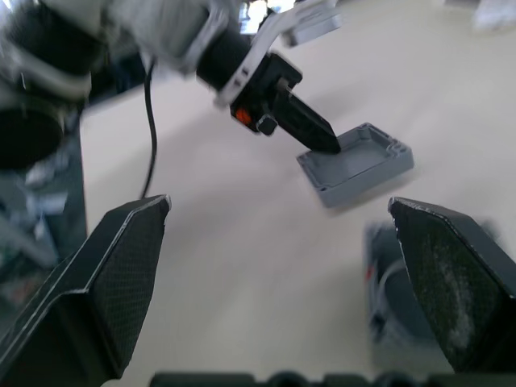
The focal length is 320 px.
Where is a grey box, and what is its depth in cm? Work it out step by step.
Location: (373, 157)
Edges: (313, 185), (396, 139)
Size in the image = √((396 − 313)² + (185 − 139)²) = 95 px
Real size ≈ 7.6 cm
Depth = focal length × real size / size in the image = 320 × 7.6 / 95 = 25.6 cm
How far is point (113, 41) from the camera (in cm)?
22.8
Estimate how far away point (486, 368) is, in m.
0.062
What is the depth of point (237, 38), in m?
0.230
